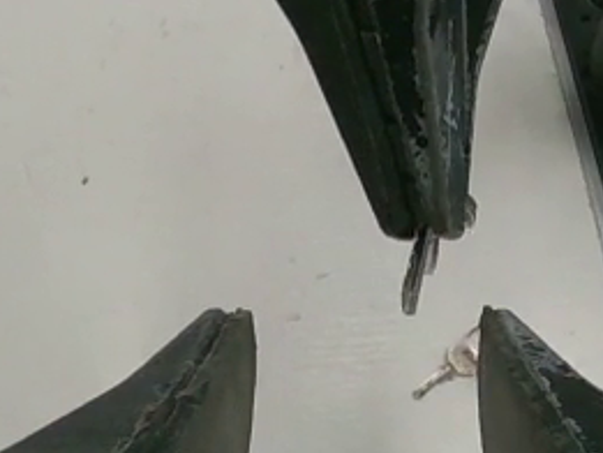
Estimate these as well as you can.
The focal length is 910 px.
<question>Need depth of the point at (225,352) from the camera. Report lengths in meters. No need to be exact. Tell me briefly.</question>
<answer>0.12 meters.</answer>
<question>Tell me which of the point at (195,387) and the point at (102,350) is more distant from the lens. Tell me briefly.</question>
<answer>The point at (102,350), I'd say.</answer>
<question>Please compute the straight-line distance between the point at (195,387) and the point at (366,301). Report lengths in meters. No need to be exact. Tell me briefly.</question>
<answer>Approximately 0.42 meters.</answer>
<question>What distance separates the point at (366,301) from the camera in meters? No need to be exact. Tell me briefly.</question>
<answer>0.53 meters from the camera.</answer>
